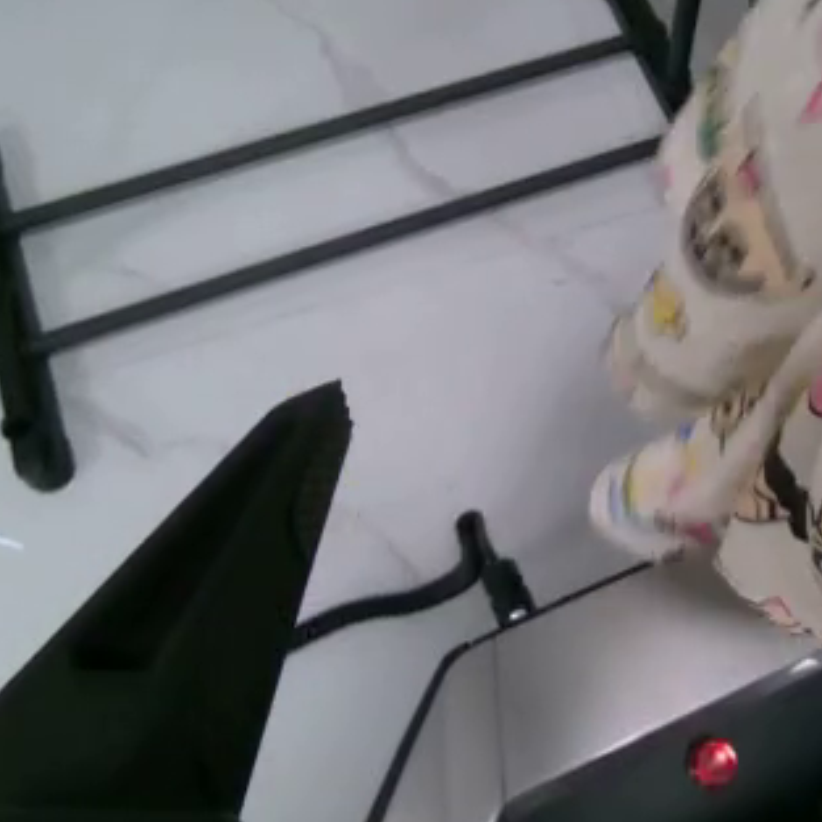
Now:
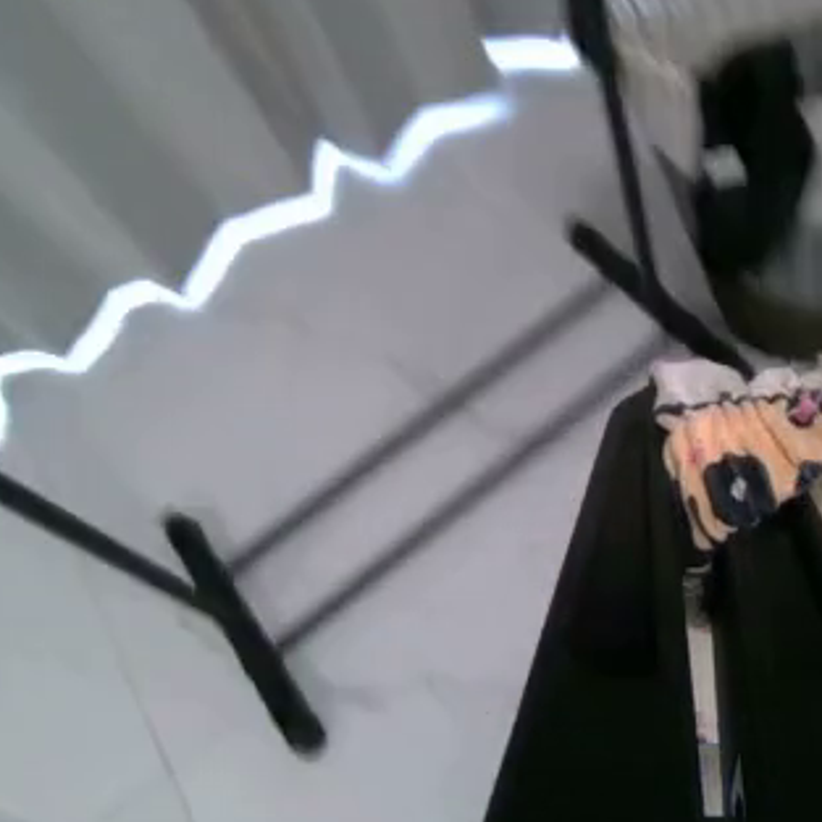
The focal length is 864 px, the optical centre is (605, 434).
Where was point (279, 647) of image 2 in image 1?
[50, 340]
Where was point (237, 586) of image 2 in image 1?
[21, 245]
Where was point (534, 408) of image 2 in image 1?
[478, 165]
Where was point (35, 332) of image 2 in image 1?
out of view
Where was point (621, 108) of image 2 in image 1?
out of view
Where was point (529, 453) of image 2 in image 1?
[451, 216]
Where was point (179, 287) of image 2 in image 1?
out of view
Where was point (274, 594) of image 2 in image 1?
[67, 272]
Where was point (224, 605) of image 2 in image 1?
out of view
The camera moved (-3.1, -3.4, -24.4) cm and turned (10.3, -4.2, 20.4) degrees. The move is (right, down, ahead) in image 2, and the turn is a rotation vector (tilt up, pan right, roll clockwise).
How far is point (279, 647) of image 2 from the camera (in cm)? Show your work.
In image 1: (50, 340)
Lens distortion: small
Without the rotation = (50, 340) rotated by (-10.3, 4.2, -20.4) degrees = (155, 677)
Disparity in x = 155 - 279 = -124 px
Pixels from centre = 155 - 605 = -450 px
Depth = (focal length × move right - pixels from centre × move ahead) / disparity = (864 × (-3.1) - (-450) × (-24.4)) / (-124) = (-2678.4 - 10980) / (-124) = -13658.4 / (-124) = 110.1 cm
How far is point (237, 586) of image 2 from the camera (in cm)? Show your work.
In image 1: (21, 245)
Lens distortion: small
Without the rotation = (21, 245) rotated by (-10.3, 4.2, -20.4) degrees = (108, 598)
Disparity in x = 108 - 237 = -129 px
Pixels from centre = 108 - 605 = -497 px
Depth = (focal length × move right - pixels from centre × move ahead) / disparity = (864 × (-3.1) - (-497) × (-24.4)) / (-129) = (-2678.4 - 12126.8) / (-129) = -14805.2 / (-129) = 114.8 cm
